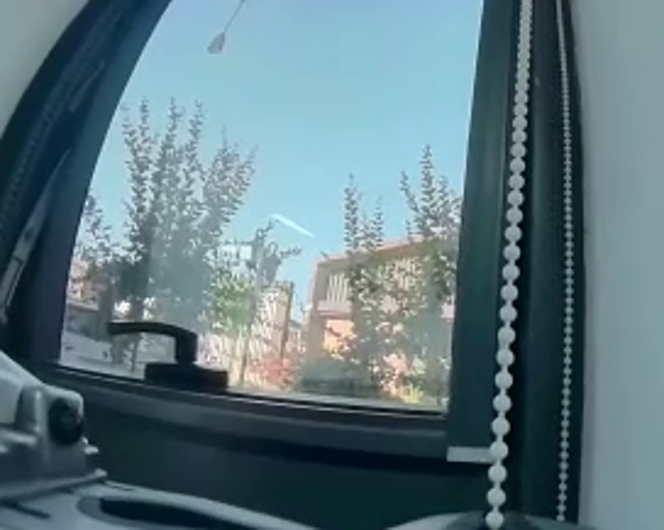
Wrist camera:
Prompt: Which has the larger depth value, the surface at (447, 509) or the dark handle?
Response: The dark handle.

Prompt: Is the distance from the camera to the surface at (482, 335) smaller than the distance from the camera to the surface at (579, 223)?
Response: No.

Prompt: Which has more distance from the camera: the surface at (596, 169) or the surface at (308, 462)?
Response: The surface at (308, 462).

